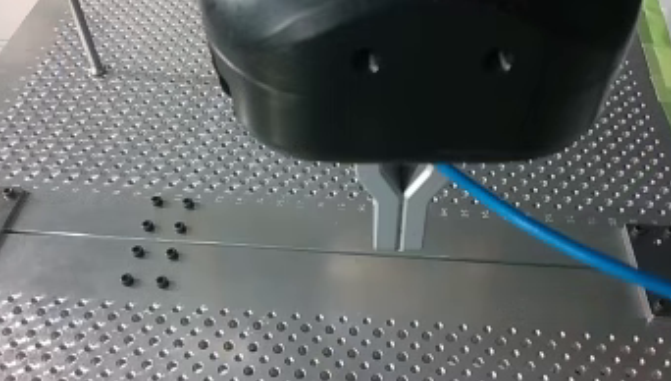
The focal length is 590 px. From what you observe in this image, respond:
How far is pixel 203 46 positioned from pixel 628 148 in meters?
0.51

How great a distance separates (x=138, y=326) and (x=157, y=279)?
4.4 centimetres

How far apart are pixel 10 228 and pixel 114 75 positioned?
23.3 centimetres

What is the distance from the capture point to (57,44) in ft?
2.48

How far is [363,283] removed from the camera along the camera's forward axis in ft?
1.70

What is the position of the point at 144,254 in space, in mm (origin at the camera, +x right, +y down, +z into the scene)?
(-171, 57, 540)

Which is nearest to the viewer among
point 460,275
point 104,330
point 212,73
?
point 104,330

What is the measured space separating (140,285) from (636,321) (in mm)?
422

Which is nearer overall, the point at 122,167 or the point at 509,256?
the point at 509,256

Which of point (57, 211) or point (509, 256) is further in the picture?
point (57, 211)

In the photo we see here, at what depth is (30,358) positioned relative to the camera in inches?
18.66

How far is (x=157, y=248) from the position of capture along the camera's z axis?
0.55 meters

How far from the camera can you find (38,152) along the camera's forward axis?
629 mm

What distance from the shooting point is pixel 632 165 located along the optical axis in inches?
24.11

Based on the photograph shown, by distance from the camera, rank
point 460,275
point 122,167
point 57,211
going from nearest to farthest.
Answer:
1. point 460,275
2. point 57,211
3. point 122,167

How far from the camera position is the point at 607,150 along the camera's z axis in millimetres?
627

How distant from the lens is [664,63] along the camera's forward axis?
0.73 metres

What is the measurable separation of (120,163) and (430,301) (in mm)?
343

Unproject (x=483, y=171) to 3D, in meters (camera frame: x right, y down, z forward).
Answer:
(0.152, -0.019, 0.608)

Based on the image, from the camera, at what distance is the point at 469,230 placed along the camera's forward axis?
1.829ft

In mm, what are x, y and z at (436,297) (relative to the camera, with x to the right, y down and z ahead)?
(87, 92, 508)

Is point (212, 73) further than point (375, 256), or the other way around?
point (212, 73)

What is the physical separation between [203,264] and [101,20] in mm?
425
